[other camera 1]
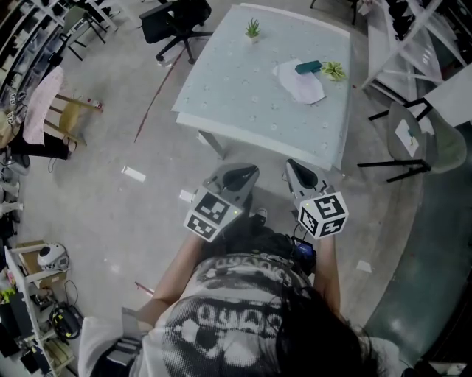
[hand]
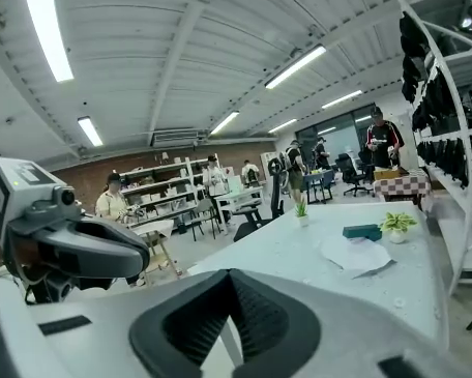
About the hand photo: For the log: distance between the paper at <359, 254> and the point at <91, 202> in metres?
~4.90 m
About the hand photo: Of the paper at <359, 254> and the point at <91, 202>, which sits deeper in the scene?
the point at <91, 202>
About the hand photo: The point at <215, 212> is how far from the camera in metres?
~3.32 m
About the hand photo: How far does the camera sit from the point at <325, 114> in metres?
~4.86 m
